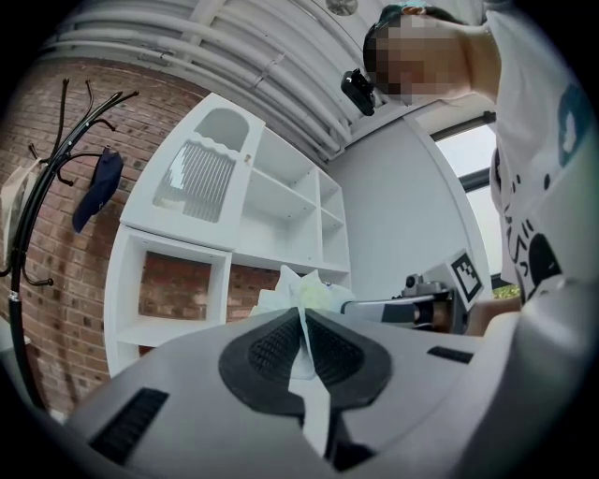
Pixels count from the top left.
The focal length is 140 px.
(1) Give me the depth of the spot at pixel (x=311, y=341).
A) 0.099 m
B) 0.448 m
C) 0.211 m
Solution: A
(2) Compared to the pack at (x=300, y=292), how much farther from the lens is the spot at pixel (x=177, y=235)?
A) 0.147 m
B) 0.266 m
C) 0.876 m
D) 0.483 m
Solution: A
(3) how far away is the spot at pixel (x=376, y=328) from the camera in this shot
A) 0.065 m
B) 0.092 m
C) 0.046 m
D) 0.129 m
Solution: A
(4) Estimate how far from the lens the spot at pixel (x=415, y=133) is.
A) 0.919 m
B) 6.177 m
C) 1.734 m
D) 3.273 m
Solution: A
(5) Give the 3D distance separating the pack at (x=300, y=292) and the spot at pixel (x=376, y=328).
A) 0.075 m
B) 0.035 m
C) 0.051 m
D) 0.023 m
Solution: A
(6) Tell me how far into the scene the spot at pixel (x=268, y=283) sits, measured from the camera.
A) 0.768 m
B) 1.339 m
C) 2.334 m
Solution: A
(7) Estimate depth: the spot at pixel (x=335, y=152).
A) 1.370 m
B) 2.548 m
Solution: A
